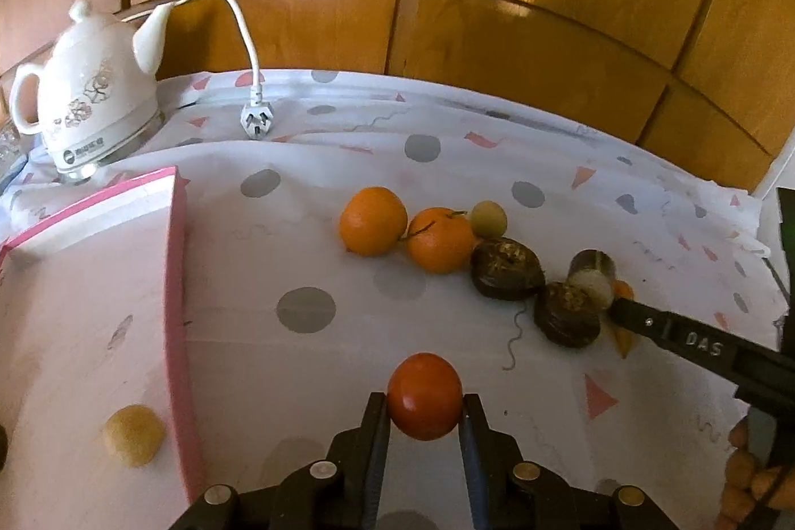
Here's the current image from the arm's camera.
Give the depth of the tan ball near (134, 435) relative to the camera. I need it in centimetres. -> The depth is 9.3 centimetres.
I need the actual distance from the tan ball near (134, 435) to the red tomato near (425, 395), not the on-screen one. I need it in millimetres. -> About 114 millimetres apart.
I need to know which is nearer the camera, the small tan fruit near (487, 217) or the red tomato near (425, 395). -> The red tomato, it seems.
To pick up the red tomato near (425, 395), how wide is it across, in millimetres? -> Around 25 millimetres across.
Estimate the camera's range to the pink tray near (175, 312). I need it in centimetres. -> Somewhere near 13.1 centimetres.
